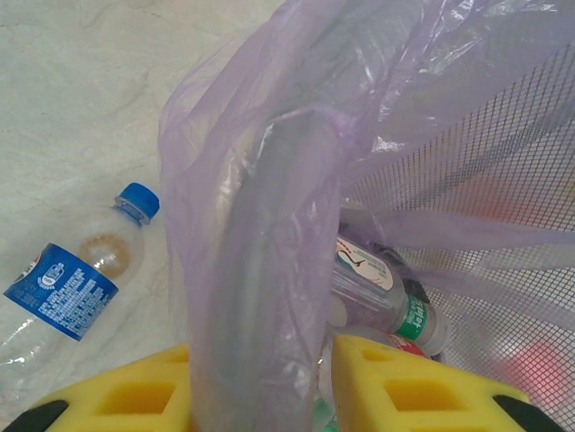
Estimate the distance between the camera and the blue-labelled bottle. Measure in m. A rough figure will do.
Somewhere near 0.24 meters.
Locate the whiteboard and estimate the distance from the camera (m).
I can't see the whiteboard here.
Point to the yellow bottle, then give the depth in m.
There isn't a yellow bottle in this view.
